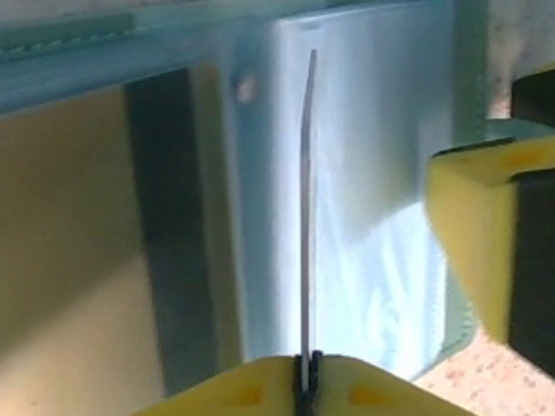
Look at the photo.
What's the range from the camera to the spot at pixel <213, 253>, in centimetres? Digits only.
14
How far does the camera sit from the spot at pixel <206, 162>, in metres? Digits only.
0.13
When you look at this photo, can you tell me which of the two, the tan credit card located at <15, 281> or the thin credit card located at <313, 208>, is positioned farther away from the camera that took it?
thin credit card
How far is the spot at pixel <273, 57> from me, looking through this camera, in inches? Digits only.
5
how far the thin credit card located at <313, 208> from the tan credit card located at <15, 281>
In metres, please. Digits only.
0.06
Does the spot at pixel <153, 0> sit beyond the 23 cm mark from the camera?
No
